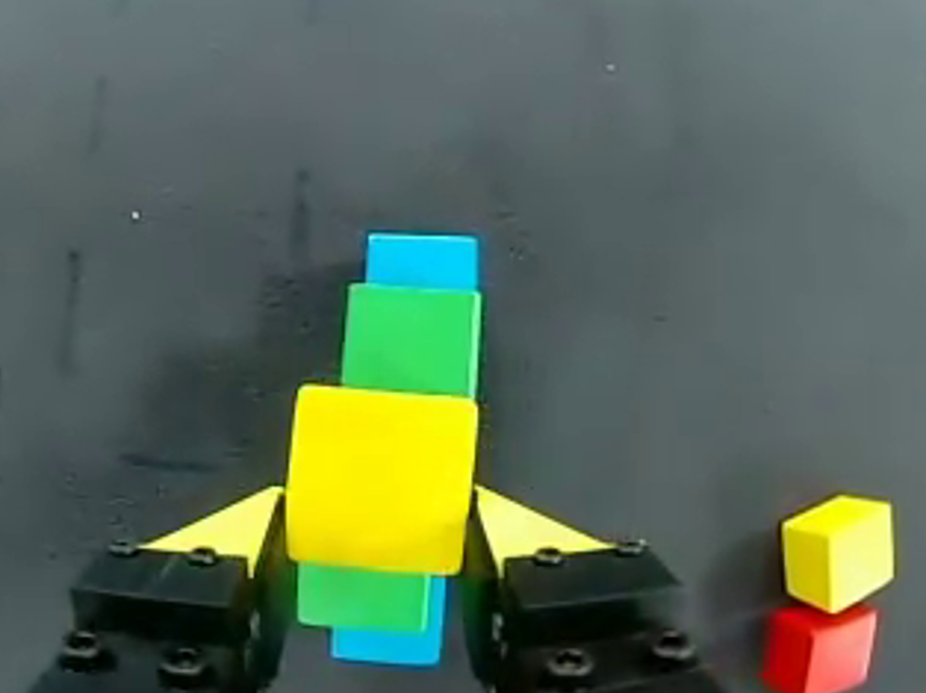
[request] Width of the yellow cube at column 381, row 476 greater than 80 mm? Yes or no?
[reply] No.
